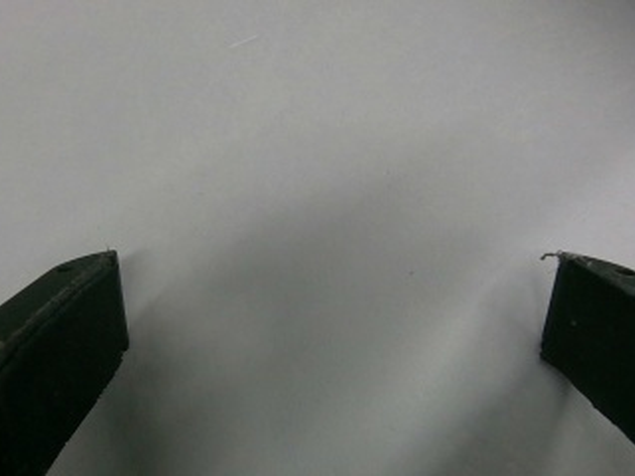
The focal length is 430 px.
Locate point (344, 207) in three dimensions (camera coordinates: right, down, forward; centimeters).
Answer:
(0.7, -0.9, 12.3)

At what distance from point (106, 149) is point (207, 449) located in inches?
3.57

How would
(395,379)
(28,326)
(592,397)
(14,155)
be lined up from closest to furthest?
1. (28,326)
2. (592,397)
3. (395,379)
4. (14,155)

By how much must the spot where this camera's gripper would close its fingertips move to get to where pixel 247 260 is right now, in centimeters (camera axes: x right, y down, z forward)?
(-2.3, -0.1, 0.2)

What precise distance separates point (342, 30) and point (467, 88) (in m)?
0.048

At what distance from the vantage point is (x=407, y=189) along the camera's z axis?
4.97 inches

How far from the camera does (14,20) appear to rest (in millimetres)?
149

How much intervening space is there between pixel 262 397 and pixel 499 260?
0.071 metres

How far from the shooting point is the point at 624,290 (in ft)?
0.245

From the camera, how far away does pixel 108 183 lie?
124 mm

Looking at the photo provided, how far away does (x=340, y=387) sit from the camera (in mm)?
103

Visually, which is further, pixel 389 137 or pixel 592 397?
pixel 389 137

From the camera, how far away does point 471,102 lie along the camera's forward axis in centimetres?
14.0

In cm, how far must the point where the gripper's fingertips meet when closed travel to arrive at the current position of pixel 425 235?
2.8

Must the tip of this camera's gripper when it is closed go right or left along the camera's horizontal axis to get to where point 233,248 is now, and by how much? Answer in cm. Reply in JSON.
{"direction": "left", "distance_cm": 2.7}

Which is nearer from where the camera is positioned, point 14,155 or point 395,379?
point 395,379

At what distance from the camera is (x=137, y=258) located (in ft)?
0.376

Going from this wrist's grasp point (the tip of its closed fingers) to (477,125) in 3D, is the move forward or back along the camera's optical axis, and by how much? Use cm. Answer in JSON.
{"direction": "forward", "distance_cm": 2.3}

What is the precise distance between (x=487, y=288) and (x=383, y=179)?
0.135 feet

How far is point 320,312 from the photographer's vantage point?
0.111 meters

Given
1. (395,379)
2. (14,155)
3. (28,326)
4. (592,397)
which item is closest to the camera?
(28,326)

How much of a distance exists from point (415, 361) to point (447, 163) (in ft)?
0.195

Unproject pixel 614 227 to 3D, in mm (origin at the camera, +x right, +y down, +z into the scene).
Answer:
(83, -3, 124)

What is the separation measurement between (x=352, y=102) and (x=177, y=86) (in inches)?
2.26

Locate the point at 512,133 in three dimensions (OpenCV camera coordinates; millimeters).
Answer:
(60, -32, 136)

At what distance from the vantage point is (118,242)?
0.116 m

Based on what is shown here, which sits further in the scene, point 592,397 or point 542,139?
point 542,139
